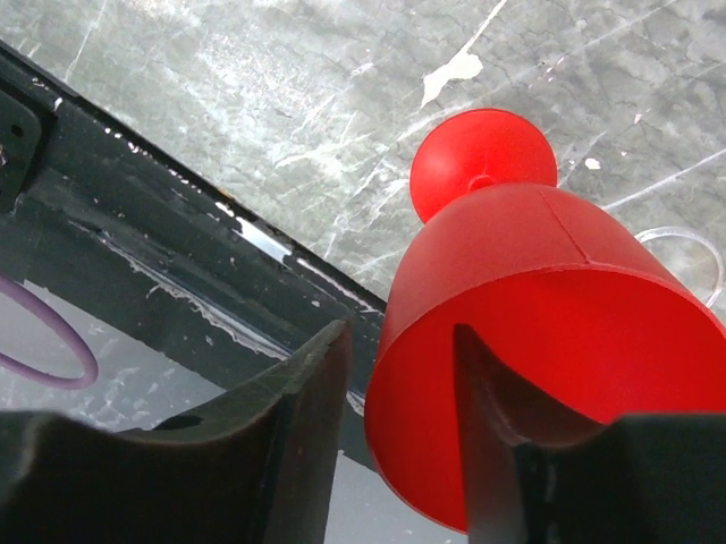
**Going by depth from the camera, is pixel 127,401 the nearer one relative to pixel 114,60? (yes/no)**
no

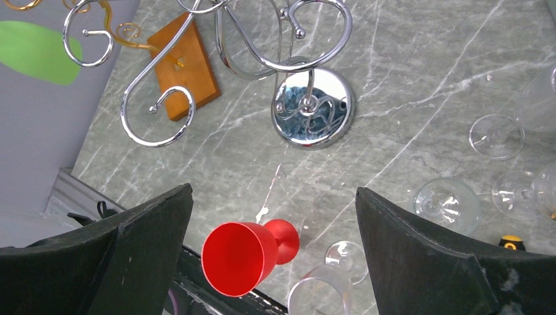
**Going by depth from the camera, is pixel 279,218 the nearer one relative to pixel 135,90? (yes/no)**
yes

